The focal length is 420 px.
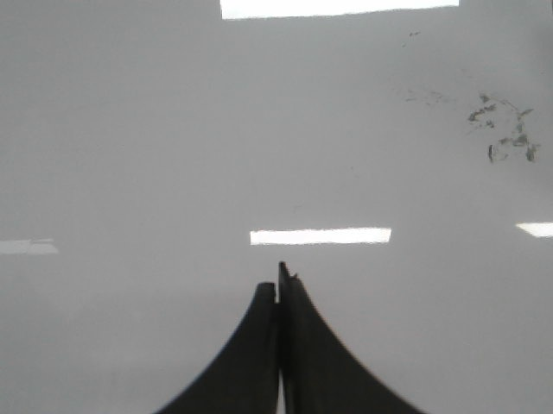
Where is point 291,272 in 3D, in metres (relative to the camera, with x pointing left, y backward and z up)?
(-0.014, -0.336, -0.059)

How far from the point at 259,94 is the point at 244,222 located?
109 millimetres

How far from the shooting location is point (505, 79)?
1.157ft

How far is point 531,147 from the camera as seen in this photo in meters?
0.34

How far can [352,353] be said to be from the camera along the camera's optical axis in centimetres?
32.5

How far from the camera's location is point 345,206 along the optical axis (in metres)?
0.34

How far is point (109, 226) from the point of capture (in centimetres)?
34.5

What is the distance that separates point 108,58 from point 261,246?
20.6cm

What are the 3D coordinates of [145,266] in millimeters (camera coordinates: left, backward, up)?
(102, -339, -55)

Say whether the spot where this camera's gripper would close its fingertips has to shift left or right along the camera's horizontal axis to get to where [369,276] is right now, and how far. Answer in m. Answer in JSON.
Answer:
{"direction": "right", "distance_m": 0.072}

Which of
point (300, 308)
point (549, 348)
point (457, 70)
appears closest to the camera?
point (300, 308)

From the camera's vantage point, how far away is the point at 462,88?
0.35 meters

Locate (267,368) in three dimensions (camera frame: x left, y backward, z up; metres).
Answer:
(0.001, -0.076, -0.031)

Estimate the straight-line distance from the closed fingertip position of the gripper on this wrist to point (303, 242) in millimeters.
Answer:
223

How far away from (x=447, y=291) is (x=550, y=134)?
15.3 centimetres

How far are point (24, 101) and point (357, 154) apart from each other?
0.28 meters

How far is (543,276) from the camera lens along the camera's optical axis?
329 millimetres

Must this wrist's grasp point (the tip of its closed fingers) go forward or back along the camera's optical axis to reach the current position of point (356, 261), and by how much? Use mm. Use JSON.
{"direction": "forward", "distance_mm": 219}

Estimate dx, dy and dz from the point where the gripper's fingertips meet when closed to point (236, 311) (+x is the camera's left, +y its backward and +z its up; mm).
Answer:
(32, -216, -58)

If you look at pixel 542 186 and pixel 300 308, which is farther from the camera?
pixel 542 186

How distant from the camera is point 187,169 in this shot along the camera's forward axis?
35.0cm

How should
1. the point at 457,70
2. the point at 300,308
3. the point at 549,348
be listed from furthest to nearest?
the point at 457,70, the point at 549,348, the point at 300,308

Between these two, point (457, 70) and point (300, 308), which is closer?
point (300, 308)

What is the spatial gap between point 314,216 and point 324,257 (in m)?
0.03

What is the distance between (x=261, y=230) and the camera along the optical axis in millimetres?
341

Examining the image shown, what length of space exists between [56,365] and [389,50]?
1.204 feet

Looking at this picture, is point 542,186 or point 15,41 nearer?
point 542,186
